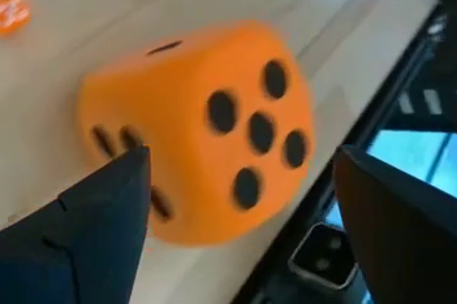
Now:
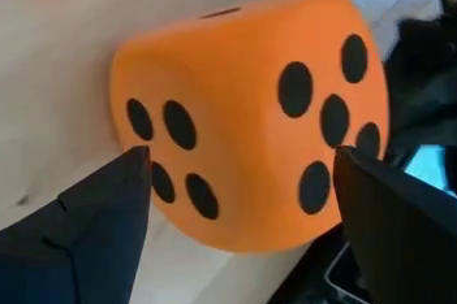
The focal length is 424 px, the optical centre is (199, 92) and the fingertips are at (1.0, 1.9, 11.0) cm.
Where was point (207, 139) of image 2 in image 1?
[157, 155]
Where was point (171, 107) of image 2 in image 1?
[125, 134]
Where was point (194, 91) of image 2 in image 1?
[143, 116]
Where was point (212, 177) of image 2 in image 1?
[164, 185]
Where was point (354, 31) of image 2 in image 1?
[272, 58]
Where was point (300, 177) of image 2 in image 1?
[232, 182]
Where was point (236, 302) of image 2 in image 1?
[209, 291]
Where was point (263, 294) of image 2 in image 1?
[235, 282]
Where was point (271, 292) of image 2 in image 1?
[242, 281]
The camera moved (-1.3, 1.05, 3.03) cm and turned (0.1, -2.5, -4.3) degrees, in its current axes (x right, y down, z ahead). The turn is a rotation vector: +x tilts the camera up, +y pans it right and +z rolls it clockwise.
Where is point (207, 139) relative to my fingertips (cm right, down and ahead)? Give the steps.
In image 1: (157, 155)
Lens distortion: small
With the camera's turn undone = (157, 155) rotated by (-0.1, 2.5, 4.3) degrees = (171, 153)
Disparity in x = 171 - 207 = -36 px
Pixels from centre = 171 - 199 = -28 px
Depth = (focal length × move right - pixels from centre × move ahead) / disparity = (424 × (-1.3) - (-28) × 3.03) / (-36) = (-551.2 - (-84.84)) / (-36) = -466.36 / (-36) = 13.0 cm
Right of the camera = (x - centre x) × depth / focal length = (207 - 199) × 13.0 / 424 = 0.2 cm
Down from the camera = (y - centre y) × depth / focal length = (139 - 92) × 13.0 / 424 = 1.4 cm
Offset = (right, down, depth) - fingertips = (0.2, 1.4, 13.0) - (1.0, 1.9, 11.0) = (-0.8, -0.5, 2.0) cm
Would closing now pinch that exact spot? no
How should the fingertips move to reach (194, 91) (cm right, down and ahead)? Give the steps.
In image 1: (143, 116)
Lens distortion: small
With the camera's turn undone = (143, 116) rotated by (-0.1, 2.5, 4.3) degrees = (160, 113)
Disparity in x = 160 - 194 = -34 px
Pixels from centre = 160 - 199 = -39 px
Depth = (focal length × move right - pixels from centre × move ahead) / disparity = (424 × (-1.3) - (-39) × 3.03) / (-34) = (-551.2 - (-118.17)) / (-34) = -433.03 / (-34) = 12.7 cm
Right of the camera = (x - centre x) × depth / focal length = (194 - 199) × 12.7 / 424 = -0.1 cm
Down from the camera = (y - centre y) × depth / focal length = (91 - 92) × 12.7 / 424 = 0.0 cm
Offset = (right, down, depth) - fingertips = (-0.1, 0.0, 12.7) - (1.0, 1.9, 11.0) = (-1.1, -1.9, 1.7) cm
Would closing now pinch that exact spot? no
